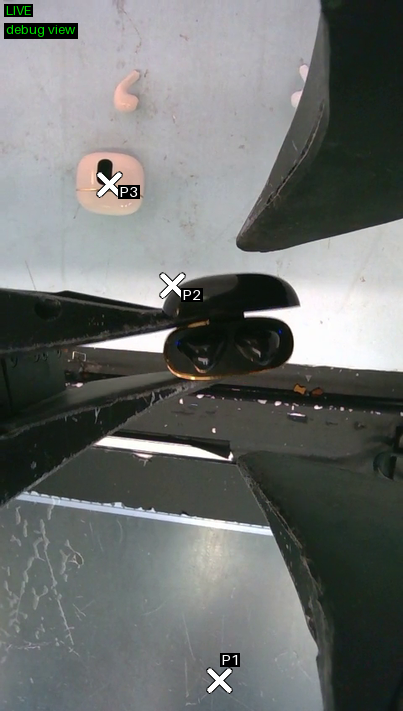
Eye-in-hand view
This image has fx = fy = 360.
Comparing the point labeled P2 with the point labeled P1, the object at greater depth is the point labeled P1.
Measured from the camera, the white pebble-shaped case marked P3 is 27.3 centimeters away.
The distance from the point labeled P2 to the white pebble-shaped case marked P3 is 9.0 centimeters.
